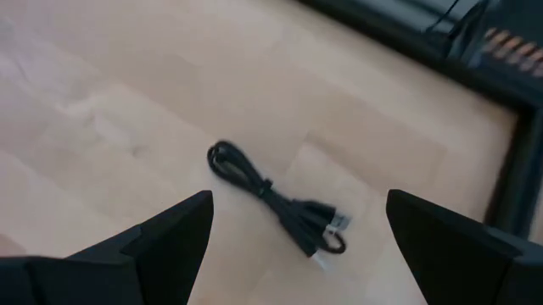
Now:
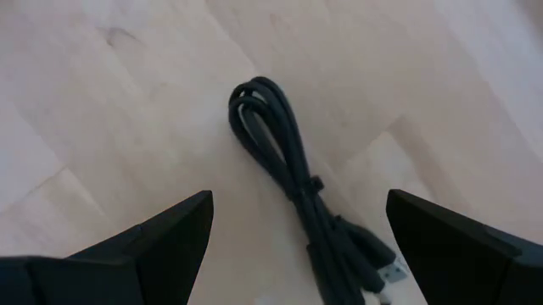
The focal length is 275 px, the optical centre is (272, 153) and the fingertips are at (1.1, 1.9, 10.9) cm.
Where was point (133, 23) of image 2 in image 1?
[144, 140]
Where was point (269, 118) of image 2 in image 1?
[230, 158]
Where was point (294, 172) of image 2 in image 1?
[255, 181]
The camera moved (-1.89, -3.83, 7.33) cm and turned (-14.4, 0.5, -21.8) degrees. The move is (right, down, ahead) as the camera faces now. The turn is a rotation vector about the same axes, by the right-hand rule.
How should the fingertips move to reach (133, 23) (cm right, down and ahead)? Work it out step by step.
Match in image 1: (144, 140)
Lens distortion: small
Without the rotation = (144, 140) rotated by (14.4, -0.5, 21.8) degrees = (161, 18)
Disparity in x = 161 - 133 = 28 px
Pixels from centre = 161 - 272 = -111 px
Depth = (focal length × move right - pixels from centre × move ahead) / disparity = (275 × (-1.89) - (-111) × 7.33) / 28 = (-519.75 - (-813.63)) / 28 = 293.88 / 28 = 10.5 cm
Right of the camera = (x - centre x) × depth / focal length = (133 - 272) × 10.5 / 275 = -5.3 cm
Down from the camera = (y - centre y) × depth / focal length = (23 - 153) × 10.5 / 275 = -5.0 cm
From the fingertips = (right, down, depth) - fingertips = (-5.3, -5.0, 10.5) - (1.1, 1.9, 10.9) = (-6.4, -6.9, -0.4) cm
Would closing now pinch that exact spot? no
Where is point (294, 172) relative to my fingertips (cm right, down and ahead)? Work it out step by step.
Match in image 1: (255, 181)
Lens distortion: small
Without the rotation = (255, 181) rotated by (14.4, -0.5, 21.8) degrees = (256, 104)
Disparity in y = 104 - 172 = -68 px
Pixels from centre = 104 - 153 = -49 px
Depth = (focal length × move down - pixels from centre × move ahead) / disparity = (275 × (-3.83) - (-49) × 7.33) / (-68) = (-1053.25 - (-359.17)) / (-68) = -694.08 / (-68) = 10.2 cm
Right of the camera = (x - centre x) × depth / focal length = (294 - 272) × 10.2 / 275 = 0.8 cm
Down from the camera = (y - centre y) × depth / focal length = (172 - 153) × 10.2 / 275 = 0.7 cm
From the fingertips = (right, down, depth) - fingertips = (0.8, 0.7, 10.2) - (1.1, 1.9, 10.9) = (-0.3, -1.2, -0.7) cm
Would closing now pinch that exact spot? maybe
